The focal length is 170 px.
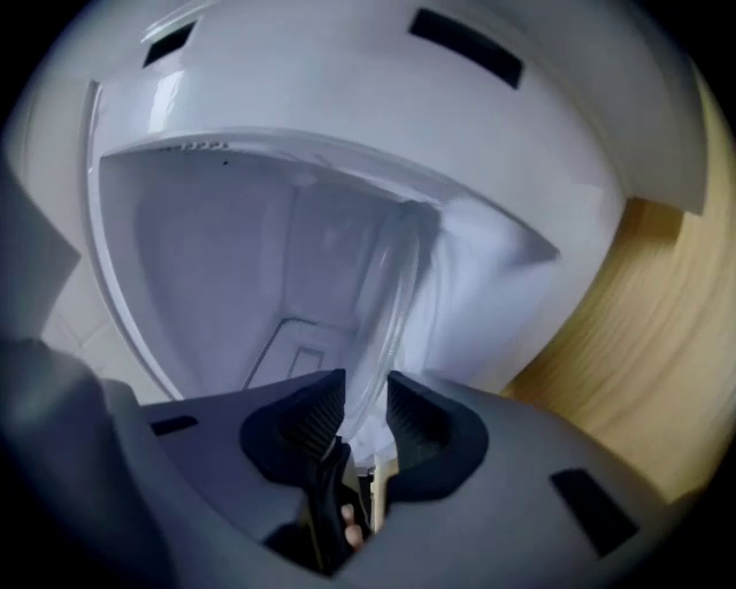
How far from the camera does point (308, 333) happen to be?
36.0 cm

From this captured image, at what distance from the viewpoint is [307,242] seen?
0.299 metres

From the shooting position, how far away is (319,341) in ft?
1.164

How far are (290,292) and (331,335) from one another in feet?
0.419

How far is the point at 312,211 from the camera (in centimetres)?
27.1

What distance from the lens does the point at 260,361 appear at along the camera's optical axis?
26.1cm

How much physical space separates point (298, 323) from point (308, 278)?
0.106m

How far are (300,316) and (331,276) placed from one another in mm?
123

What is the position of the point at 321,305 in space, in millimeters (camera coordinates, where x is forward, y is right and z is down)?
(369, -96, 38)

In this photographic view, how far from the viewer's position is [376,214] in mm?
275

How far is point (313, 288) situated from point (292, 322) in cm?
9.2

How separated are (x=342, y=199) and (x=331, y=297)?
193 mm

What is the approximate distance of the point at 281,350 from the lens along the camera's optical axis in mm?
304

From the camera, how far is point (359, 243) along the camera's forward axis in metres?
0.303

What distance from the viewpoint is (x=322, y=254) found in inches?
12.40

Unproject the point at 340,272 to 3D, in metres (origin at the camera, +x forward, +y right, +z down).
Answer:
(0.334, -0.048, -0.031)

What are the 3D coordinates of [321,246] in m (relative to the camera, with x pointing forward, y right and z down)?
(0.307, -0.081, -0.076)

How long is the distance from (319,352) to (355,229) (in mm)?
251
